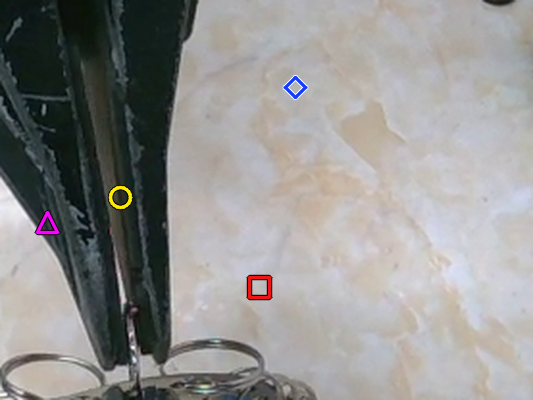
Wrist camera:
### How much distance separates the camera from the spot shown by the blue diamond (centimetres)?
41.3 cm

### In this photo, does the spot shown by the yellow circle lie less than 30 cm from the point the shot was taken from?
Yes

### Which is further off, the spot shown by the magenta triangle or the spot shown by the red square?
The spot shown by the red square

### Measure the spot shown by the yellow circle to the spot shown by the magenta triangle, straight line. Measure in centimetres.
1.7 cm

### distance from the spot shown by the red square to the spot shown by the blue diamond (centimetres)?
12.1 cm

